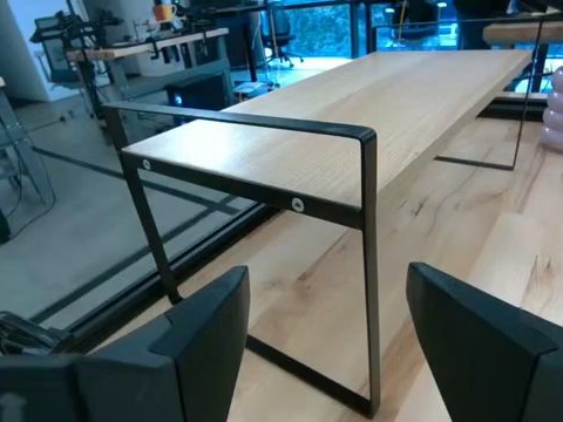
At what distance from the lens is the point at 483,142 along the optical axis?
578 mm

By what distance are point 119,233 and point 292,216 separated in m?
2.124

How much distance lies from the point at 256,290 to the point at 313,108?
16.9cm

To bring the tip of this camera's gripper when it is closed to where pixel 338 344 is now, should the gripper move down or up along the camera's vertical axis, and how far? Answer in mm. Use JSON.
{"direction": "down", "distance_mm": 81}

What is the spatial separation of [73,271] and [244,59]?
3.179m

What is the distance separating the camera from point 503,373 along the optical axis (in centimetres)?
6.3

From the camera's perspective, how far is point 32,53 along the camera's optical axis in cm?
425.4

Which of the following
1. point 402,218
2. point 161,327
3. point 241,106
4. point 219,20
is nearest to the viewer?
point 161,327

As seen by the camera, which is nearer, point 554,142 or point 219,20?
point 554,142

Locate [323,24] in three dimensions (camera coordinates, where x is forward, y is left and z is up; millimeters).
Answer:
(3991, -440, 1969)

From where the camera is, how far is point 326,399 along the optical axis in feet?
0.809

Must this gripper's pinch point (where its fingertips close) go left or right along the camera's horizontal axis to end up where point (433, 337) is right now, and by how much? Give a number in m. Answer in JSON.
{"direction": "right", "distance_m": 0.023}

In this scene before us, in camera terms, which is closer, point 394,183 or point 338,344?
point 394,183

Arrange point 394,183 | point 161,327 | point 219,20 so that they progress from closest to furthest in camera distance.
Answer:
point 161,327
point 394,183
point 219,20

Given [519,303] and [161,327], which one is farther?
[519,303]

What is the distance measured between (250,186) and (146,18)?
394.5 cm

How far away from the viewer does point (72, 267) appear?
2.054m

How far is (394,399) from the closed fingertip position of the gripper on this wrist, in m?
0.176

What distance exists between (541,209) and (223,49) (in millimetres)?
3654

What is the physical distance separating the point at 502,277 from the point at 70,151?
168.06 inches

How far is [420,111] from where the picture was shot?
0.270 metres

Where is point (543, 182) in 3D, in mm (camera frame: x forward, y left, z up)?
(453, -321, 35)

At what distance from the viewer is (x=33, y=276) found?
203.4 cm

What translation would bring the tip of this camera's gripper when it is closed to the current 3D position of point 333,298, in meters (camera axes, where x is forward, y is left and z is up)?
(0.219, -0.032, -0.056)

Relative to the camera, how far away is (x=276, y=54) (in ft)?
14.228

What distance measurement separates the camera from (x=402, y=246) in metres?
0.378

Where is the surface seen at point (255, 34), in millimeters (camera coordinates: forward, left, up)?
(4242, 291, 1965)
